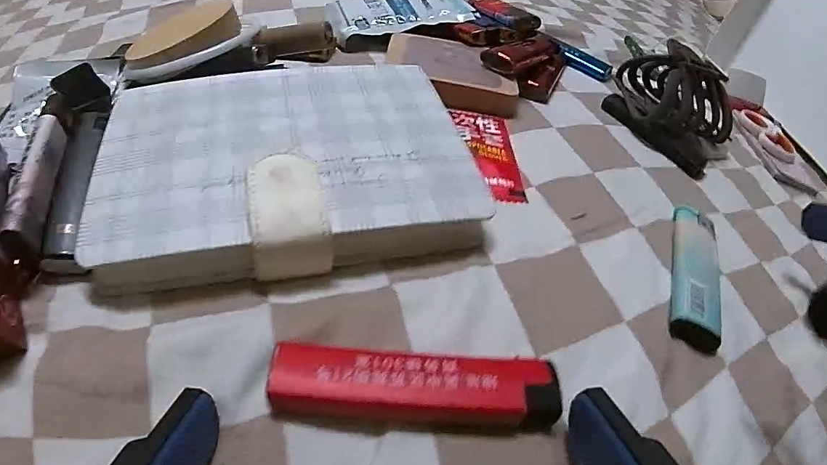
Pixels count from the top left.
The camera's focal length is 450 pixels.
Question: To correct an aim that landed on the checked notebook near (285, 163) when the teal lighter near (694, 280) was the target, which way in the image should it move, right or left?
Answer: right

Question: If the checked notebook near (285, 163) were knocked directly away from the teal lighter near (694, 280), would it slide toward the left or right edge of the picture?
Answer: left

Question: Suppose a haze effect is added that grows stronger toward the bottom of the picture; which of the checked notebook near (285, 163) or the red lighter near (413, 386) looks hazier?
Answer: the red lighter

